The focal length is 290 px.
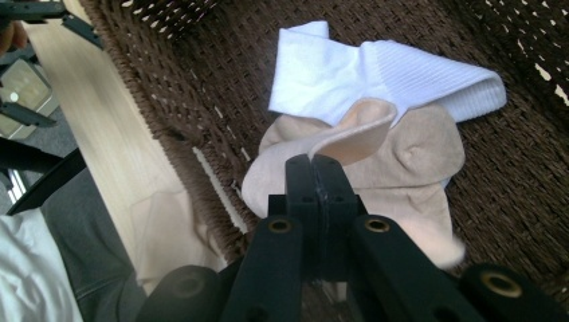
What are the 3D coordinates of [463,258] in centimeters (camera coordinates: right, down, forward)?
(14.4, 7.7, 23.1)

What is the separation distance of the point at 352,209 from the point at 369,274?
0.021 metres

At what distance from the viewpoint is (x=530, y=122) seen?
0.754 feet

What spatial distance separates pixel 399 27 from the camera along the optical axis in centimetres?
26.4

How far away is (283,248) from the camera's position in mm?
65

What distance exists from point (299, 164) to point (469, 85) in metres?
0.176

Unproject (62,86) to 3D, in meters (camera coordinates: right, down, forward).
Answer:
(-0.275, -0.094, 0.359)

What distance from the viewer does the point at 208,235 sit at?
0.289 m

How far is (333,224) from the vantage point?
3.20 inches

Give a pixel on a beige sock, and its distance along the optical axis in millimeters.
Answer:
(404, 167), 222 millimeters

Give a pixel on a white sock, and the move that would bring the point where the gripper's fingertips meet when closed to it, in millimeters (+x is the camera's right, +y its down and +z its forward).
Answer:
(363, 69), offset (61, -90, 144)

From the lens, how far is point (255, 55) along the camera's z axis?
295 mm

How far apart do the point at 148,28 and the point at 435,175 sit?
28.0 cm

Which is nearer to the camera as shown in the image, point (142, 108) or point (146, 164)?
point (142, 108)

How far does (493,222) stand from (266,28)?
267 millimetres

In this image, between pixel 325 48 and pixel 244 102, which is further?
pixel 244 102

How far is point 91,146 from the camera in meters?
0.338

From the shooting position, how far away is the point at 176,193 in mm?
301

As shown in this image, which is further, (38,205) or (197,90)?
(38,205)
